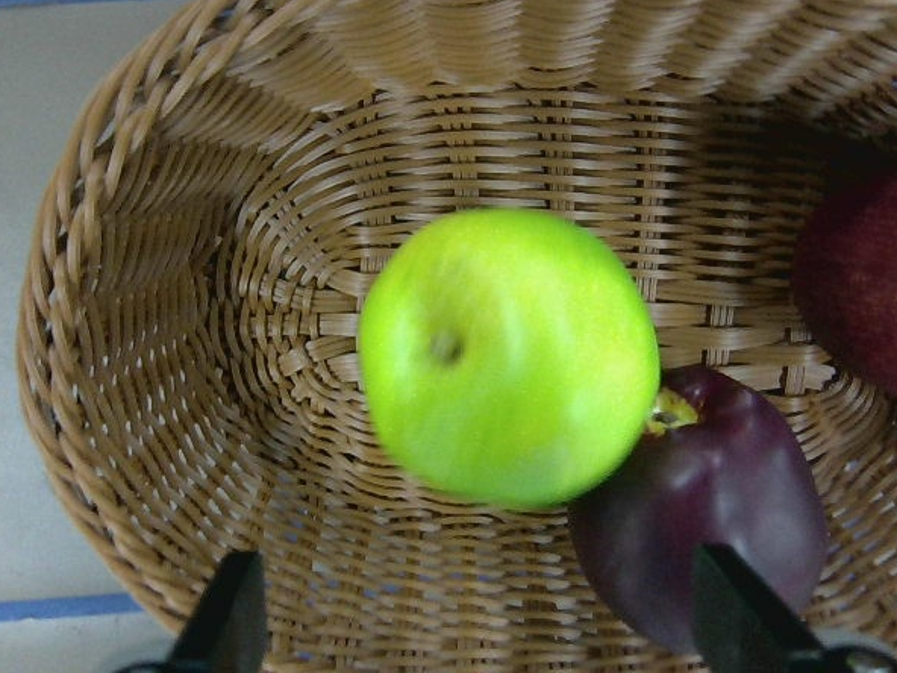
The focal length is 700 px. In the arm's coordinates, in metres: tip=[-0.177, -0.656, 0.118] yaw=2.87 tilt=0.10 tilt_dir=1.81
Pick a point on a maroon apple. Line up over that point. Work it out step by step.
Maroon apple: pixel (715, 472)
Spot straight below the gripper: (458, 493)
Error right in the picture ≈ 0.074 m
Error up in the picture ≈ 0.002 m
Picture right, in the arm's axes = (cos(yaw), sin(yaw)) = (cos(2.87), sin(2.87)) = (-0.963, 0.268)
Picture up, in the arm's axes = (-sin(yaw), cos(yaw)) = (-0.268, -0.963)
Move = error right × picture right + error up × picture up = 0.074 × (-0.963, 0.268) + 0.002 × (-0.268, -0.963) = (-0.072, 0.018) m
New position = tip + move = (-0.177, -0.656) + (-0.072, 0.018) = (-0.249, -0.638) m
Distance to move = √((-0.072)² + 0.018²) = 0.074 m
Lined up already (within 0.02 m)? 0.074 ≥ 0.02, so no
